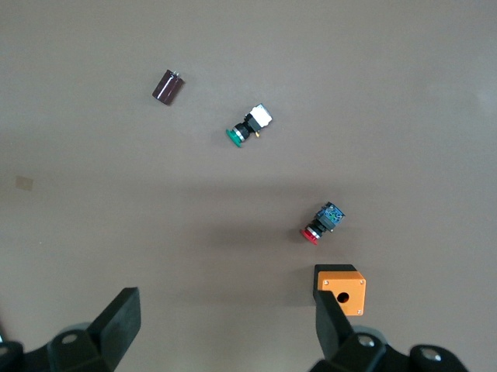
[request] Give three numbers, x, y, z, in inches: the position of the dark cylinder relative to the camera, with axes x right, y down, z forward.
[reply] [-5.4, -6.6, 19.6]
